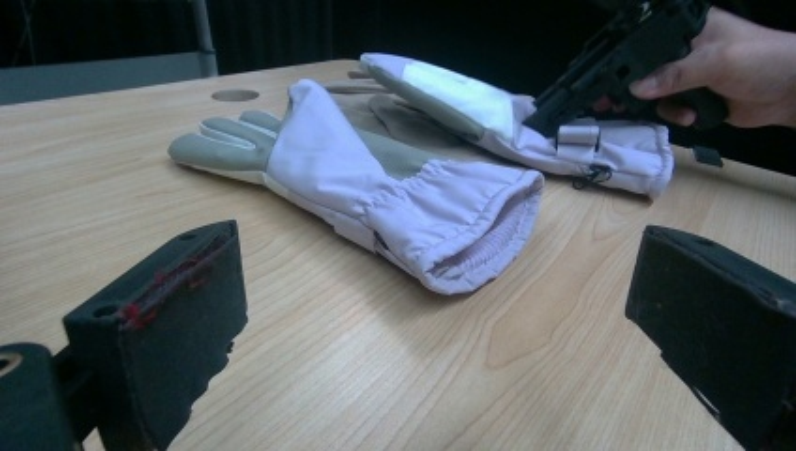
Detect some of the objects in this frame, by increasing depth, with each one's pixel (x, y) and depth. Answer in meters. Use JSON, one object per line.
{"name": "white and gray glove", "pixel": [455, 226], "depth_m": 0.192}
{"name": "white and gray glove", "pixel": [626, 155], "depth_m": 0.292}

